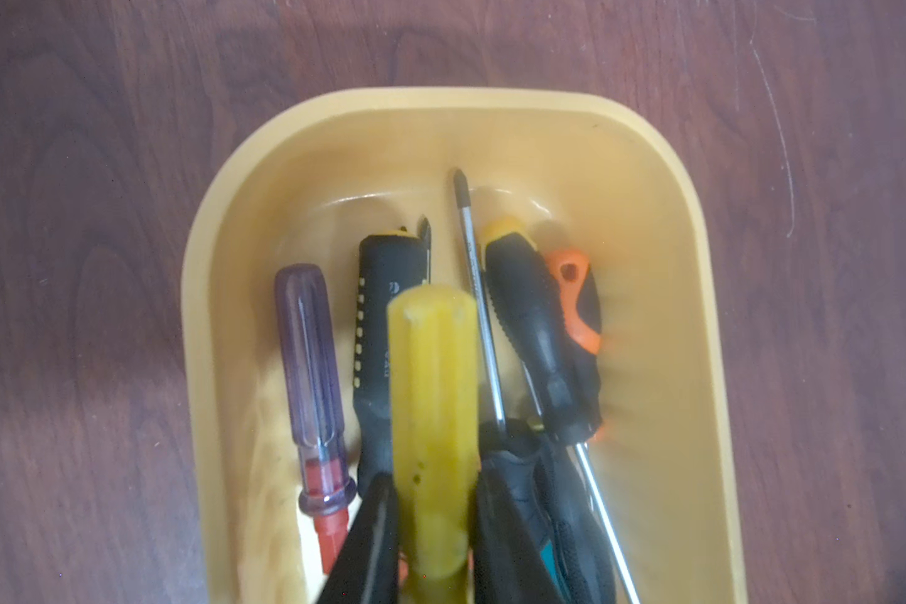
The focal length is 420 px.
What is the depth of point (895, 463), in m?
0.278
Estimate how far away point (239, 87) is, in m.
0.165
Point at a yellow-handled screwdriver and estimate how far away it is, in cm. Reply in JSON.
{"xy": [432, 378], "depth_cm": 6.6}
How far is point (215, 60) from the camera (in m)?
0.163
